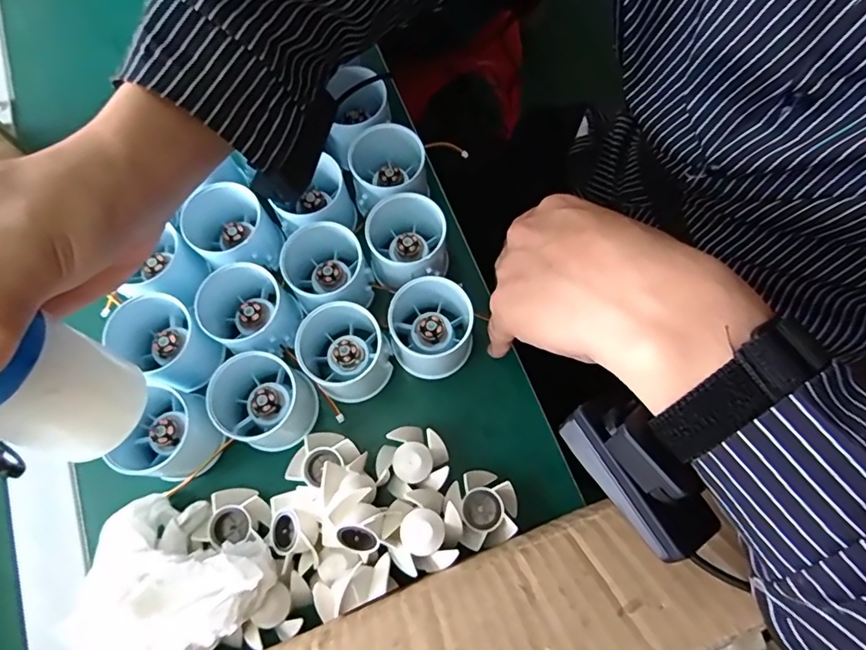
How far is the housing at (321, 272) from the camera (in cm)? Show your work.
Edge pixels: (279, 268), (370, 268)
Actual size: about 6.0 cm
Size in the image = 370 - 279 = 91 px
Focal length: about 520 px
Depth = focal length * actual size / size in the image = 520 * 6.0 / 91 = 34.3 cm
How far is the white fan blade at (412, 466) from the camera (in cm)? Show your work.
Edge pixels: (375, 462), (448, 461)
Actual size: about 4.6 cm
Size in the image = sqrt((448 - 375)^2 + (462 - 461)^2) = 73 px
Depth = focal length * actual size / size in the image = 520 * 4.6 / 73 = 32.8 cm
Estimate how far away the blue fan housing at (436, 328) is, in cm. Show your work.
Edge pixels: (431, 275), (431, 380)
Actual size: about 6.7 cm
Size in the image = 380 - 275 = 105 px
Depth = focal length * actual size / size in the image = 520 * 6.7 / 105 = 33.2 cm
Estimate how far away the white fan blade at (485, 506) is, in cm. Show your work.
Edge pixels: (478, 469), (478, 551)
Actual size: about 4.9 cm
Size in the image = 551 - 469 = 82 px
Depth = focal length * actual size / size in the image = 520 * 4.9 / 82 = 31.1 cm
